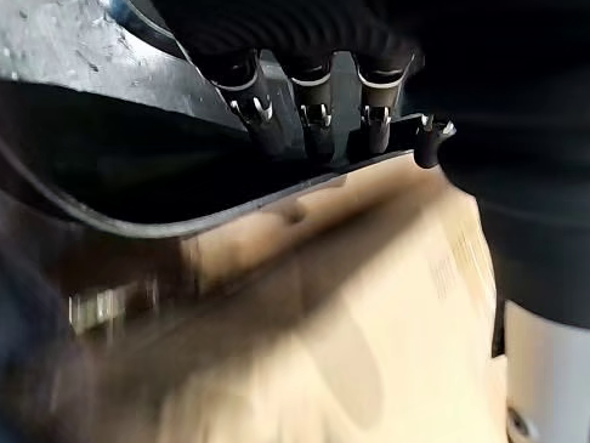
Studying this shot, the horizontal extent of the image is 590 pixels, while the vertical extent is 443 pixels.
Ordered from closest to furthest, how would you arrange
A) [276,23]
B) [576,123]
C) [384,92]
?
1. [576,123]
2. [276,23]
3. [384,92]

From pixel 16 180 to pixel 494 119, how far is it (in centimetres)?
11.9

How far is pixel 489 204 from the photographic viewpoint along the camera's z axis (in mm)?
61

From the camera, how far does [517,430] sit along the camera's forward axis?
0.079 metres

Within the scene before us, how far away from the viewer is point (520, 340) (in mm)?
70

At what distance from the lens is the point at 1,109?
0.118 metres

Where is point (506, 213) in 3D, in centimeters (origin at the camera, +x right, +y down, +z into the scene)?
(3.4, -0.1, 5.9)

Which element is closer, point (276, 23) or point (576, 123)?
point (576, 123)

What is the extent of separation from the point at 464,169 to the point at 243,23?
0.166 ft

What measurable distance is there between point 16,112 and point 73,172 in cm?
2.2

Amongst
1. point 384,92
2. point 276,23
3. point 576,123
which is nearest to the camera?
point 576,123

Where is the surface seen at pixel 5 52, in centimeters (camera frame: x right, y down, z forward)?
(-9.4, -5.5, 14.0)

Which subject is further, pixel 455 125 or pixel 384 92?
pixel 384 92

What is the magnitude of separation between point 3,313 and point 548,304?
0.152 m

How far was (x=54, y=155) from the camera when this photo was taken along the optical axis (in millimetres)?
130

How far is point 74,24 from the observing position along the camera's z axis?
155mm

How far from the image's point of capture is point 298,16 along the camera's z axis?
0.236 feet

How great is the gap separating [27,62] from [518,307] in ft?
0.549

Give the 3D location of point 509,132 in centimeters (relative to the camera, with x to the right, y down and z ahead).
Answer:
(3.1, -1.3, 5.3)

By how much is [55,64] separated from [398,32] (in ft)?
0.438

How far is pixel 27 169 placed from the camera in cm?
11.3

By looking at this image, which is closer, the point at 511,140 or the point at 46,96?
the point at 511,140

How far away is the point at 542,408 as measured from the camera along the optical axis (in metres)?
0.071
